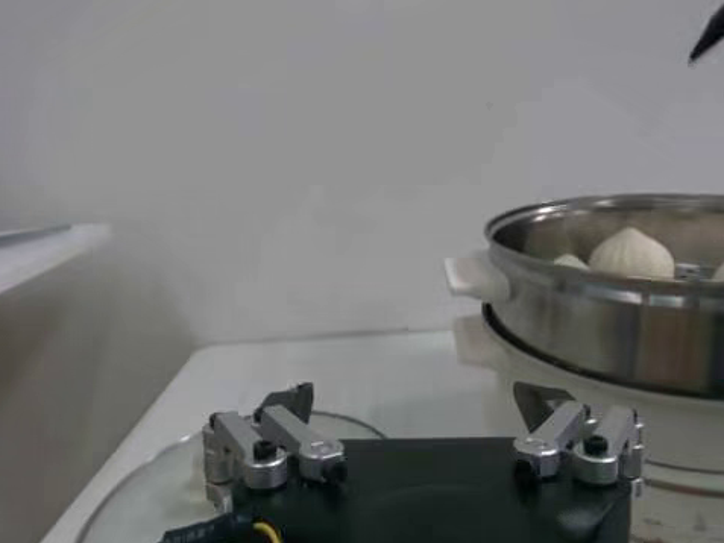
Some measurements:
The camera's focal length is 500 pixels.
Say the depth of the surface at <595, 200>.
I'd say 0.504 m.
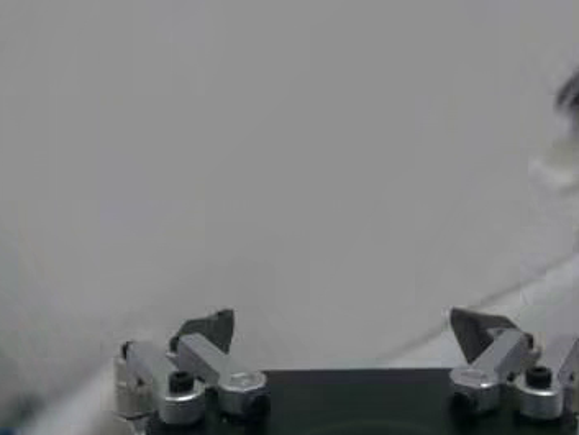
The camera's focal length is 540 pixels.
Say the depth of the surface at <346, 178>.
I'd say 0.659 m.
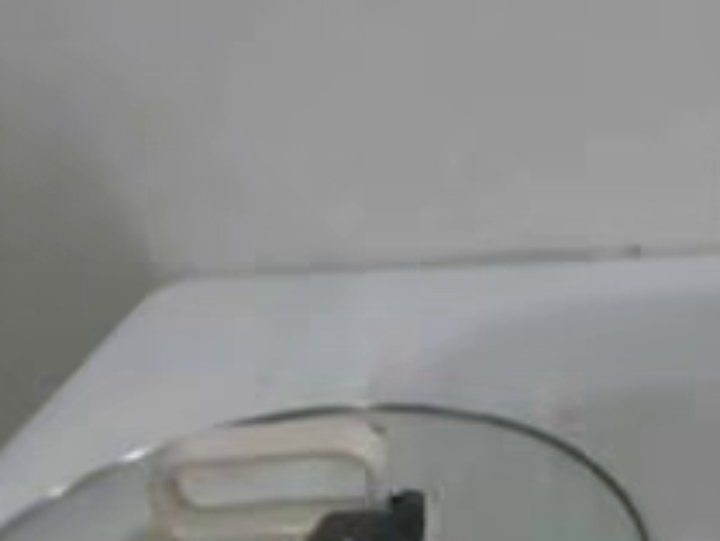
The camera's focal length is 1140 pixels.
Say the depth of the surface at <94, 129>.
I'd say 0.784 m.
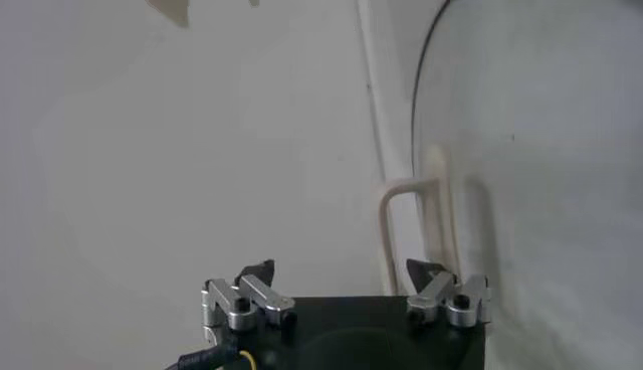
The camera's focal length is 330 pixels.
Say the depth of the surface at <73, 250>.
I'd say 0.553 m.
